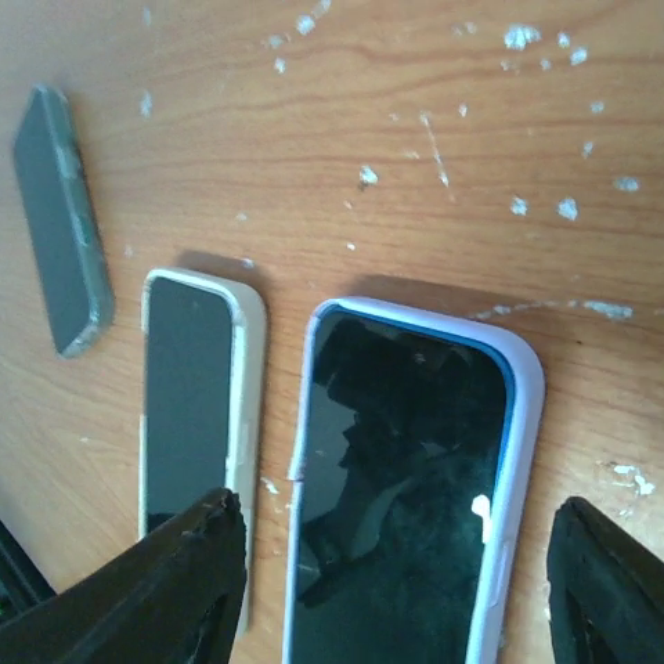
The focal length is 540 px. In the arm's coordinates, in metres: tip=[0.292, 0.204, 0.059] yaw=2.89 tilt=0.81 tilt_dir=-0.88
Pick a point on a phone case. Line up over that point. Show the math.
Phone case: pixel (526, 372)
Spot straight below the gripper: (507, 465)
Gap right in the picture ≈ 0.003 m
Gap up in the picture ≈ 0.021 m
Picture right, in the arm's axes = (cos(yaw), sin(yaw)) = (cos(2.89), sin(2.89)) = (-0.969, 0.249)
Picture up, in the arm's axes = (-sin(yaw), cos(yaw)) = (-0.249, -0.969)
Move = gap right * picture right + gap up * picture up = 0.003 * (-0.969, 0.249) + 0.021 * (-0.249, -0.969) = (-0.008, -0.020) m
New position = tip + move = (0.292, 0.204) + (-0.008, -0.020) = (0.284, 0.184) m
Distance to move = sqrt((-0.008)^2 + (-0.020)^2) = 0.022 m
Lined up before moving (within 0.02 m)? 0.022 >= 0.02, so no
